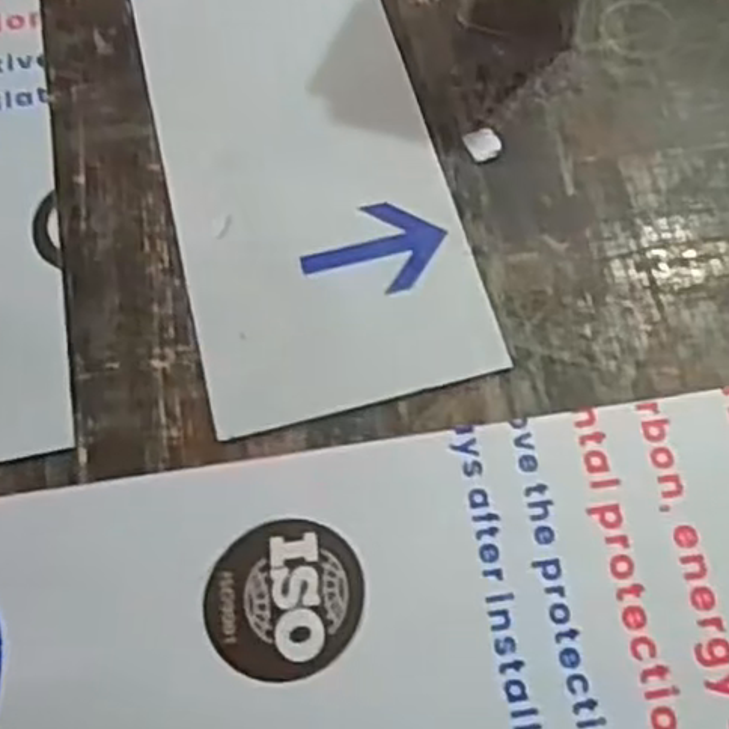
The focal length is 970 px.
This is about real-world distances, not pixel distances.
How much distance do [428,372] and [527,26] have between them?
13.27 inches

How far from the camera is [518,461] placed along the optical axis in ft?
2.190

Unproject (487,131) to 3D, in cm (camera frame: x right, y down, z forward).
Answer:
(10.1, -19.1, 77.6)

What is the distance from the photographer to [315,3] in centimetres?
82.4

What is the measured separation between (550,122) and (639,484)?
30.6cm

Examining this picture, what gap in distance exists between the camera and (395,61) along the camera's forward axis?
80.1cm

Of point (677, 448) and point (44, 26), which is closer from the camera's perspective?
point (677, 448)

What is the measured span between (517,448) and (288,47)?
1.278 ft

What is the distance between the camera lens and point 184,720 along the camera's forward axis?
0.762m

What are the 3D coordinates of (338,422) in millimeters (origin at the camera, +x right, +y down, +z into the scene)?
(-18, 39, 682)

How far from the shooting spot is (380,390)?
69.3cm

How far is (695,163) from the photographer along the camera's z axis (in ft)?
2.515

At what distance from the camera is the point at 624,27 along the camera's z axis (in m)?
0.824

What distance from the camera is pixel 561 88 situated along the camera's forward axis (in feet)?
2.605

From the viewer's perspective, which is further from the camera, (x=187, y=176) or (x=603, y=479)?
(x=187, y=176)

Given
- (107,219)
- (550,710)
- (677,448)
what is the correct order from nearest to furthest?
1. (550,710)
2. (677,448)
3. (107,219)

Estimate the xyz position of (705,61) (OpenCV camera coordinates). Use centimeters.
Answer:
(29.7, -26.4, 81.0)

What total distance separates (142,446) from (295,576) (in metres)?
0.138

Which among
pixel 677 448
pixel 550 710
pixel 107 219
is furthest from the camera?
pixel 107 219

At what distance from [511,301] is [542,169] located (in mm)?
124

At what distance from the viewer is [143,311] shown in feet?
2.342

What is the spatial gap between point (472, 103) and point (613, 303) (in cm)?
21.0

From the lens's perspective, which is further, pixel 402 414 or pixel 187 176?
pixel 187 176
